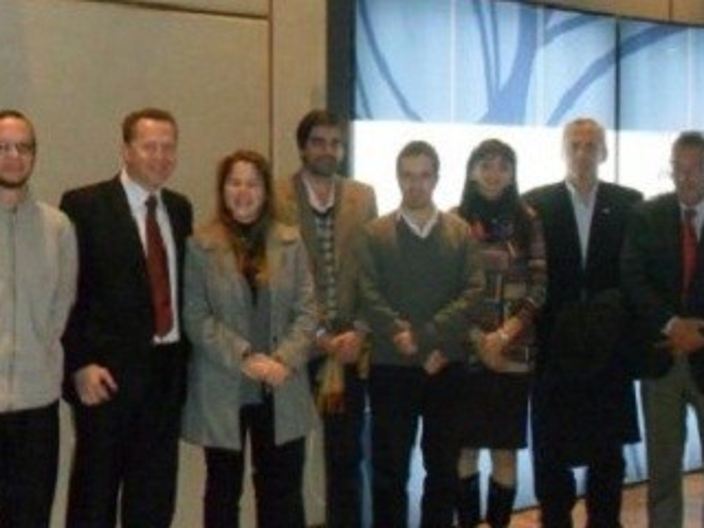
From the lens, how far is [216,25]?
17.5 feet

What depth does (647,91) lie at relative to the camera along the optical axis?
6.97 meters

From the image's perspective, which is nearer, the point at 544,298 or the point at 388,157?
the point at 544,298

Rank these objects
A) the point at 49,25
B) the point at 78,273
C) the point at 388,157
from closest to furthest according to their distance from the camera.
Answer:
1. the point at 78,273
2. the point at 49,25
3. the point at 388,157

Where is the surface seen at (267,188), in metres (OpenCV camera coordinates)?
(-0.27, -0.25, 4.33)

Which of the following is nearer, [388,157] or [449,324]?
[449,324]

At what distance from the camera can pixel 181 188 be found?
17.2ft

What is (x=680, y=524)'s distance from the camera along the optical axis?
501 centimetres

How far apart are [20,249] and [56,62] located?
1.18 metres

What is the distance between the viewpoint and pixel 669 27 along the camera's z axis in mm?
7055

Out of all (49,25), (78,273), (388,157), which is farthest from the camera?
(388,157)

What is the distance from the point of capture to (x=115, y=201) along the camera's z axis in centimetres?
416

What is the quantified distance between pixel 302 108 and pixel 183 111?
563 mm

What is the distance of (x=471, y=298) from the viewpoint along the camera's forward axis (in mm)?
4693

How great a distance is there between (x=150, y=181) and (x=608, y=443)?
1970 mm

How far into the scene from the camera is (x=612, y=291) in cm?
497

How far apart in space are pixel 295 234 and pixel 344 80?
4.58ft

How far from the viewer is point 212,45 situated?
17.4ft

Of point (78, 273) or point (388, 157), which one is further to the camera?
point (388, 157)

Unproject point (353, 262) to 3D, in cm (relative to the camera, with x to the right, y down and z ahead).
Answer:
(0, 0, 468)

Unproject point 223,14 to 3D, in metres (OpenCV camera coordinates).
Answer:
(-0.51, -0.99, 5.33)

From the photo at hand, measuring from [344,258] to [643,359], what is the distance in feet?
3.80

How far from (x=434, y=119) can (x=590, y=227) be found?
116 cm
